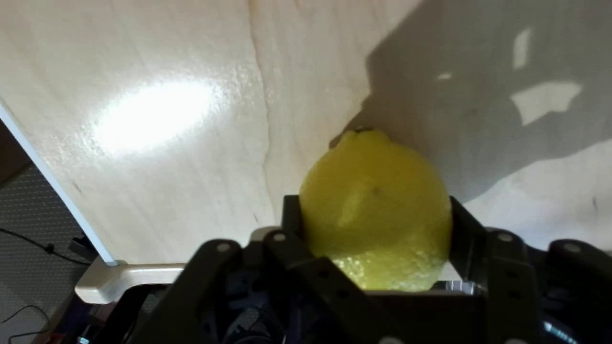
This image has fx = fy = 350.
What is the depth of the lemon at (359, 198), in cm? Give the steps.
True size: about 6.4 cm
Opposite edges: (313, 165), (445, 261)
Size in pixels = sqrt((445 - 313)^2 + (261 - 165)^2) = 163 px
Depth = focal length * true size / size in pixels = 350 * 6.4 / 163 = 13.7 cm
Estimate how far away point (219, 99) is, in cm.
16.2
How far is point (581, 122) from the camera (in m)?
0.147
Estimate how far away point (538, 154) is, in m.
0.158
